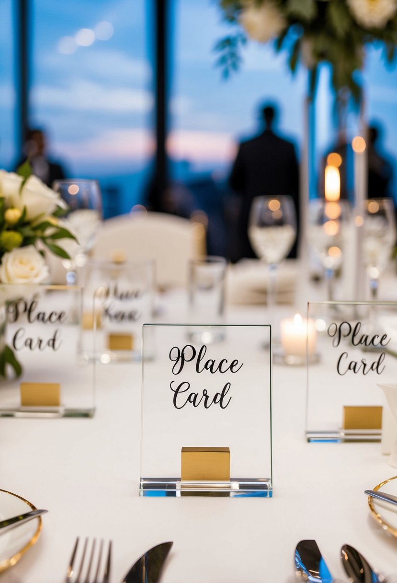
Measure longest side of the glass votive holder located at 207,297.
Estimated 10 cm.

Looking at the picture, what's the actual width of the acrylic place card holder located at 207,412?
Close to 10 cm.

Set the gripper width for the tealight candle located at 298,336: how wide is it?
I'd estimate 4 cm.

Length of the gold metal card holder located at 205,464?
My estimate is 4 cm.

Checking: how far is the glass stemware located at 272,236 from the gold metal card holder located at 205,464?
That's roughly 46 cm.

